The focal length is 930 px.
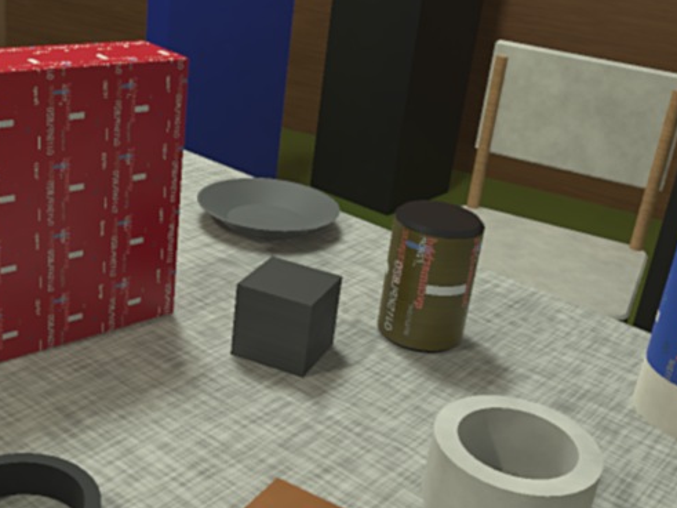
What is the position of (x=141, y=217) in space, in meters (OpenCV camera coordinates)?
(-0.153, -0.028, 0.714)

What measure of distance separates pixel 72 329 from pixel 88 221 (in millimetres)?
88

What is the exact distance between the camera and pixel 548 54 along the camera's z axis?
2.026 meters

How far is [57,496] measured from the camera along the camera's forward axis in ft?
1.783

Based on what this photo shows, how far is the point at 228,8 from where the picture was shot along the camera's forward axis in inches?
102.51

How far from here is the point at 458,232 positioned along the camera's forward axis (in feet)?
2.383

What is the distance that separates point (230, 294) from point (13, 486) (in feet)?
1.025

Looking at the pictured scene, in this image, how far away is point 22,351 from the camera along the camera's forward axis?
26.85 inches

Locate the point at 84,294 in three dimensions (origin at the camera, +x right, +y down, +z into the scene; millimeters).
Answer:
(-194, 31, 703)

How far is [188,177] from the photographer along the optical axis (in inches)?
42.69

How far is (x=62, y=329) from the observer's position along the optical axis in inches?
27.58

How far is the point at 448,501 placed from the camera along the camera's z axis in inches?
22.03

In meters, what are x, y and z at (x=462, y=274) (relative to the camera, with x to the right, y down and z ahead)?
(0.099, 0.016, 0.742)

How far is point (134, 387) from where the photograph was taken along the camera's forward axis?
0.666 metres
